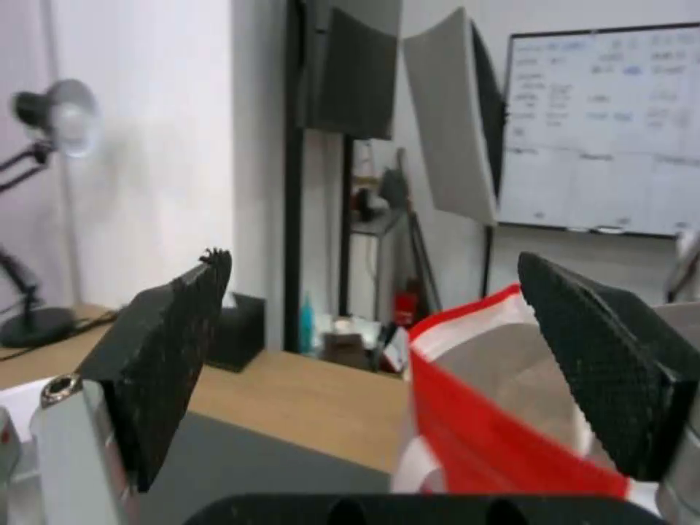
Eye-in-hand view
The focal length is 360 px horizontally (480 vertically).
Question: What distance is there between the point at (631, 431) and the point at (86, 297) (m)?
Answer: 1.293 meters

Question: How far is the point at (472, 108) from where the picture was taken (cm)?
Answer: 148.9 centimeters

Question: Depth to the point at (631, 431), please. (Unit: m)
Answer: 0.081 meters

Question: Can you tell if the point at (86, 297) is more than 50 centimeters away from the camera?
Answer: yep

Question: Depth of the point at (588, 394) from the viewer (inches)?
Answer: 3.8 inches

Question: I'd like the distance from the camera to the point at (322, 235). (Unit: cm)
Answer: 141.3 centimeters

